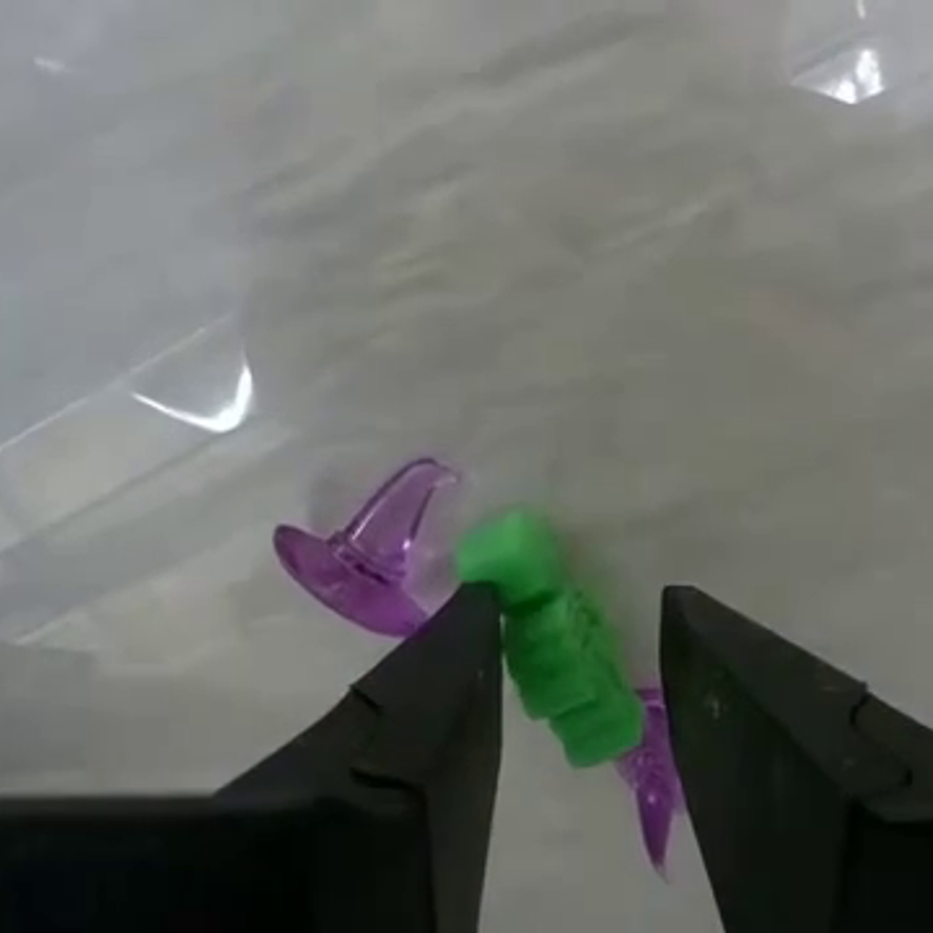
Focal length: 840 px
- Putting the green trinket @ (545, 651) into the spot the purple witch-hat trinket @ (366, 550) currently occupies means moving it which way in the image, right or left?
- Left
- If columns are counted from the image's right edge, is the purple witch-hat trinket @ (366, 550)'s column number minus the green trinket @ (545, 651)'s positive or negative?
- Positive
